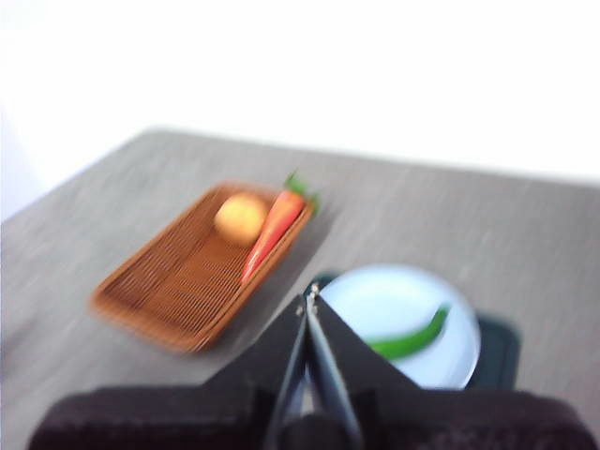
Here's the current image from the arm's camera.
what is the distance from camera to the surface at (460, 142) minus the distance to the surface at (482, 326)
(in inches)
=> 9.3
what is the distance from camera to the surface at (433, 97) minus the distance to the surface at (341, 262)
(in inches)
=> 3.7
what is the distance from camera to the surface at (435, 104) minus the distance to the surface at (494, 411)
(in inches)
=> 26.1
How far back from the lens is the surface at (135, 218)? (in inches)
=> 30.2
If you stretched a string from the surface at (494, 411) straight to the surface at (433, 97), how long would it be? (in inches)
=> 28.5
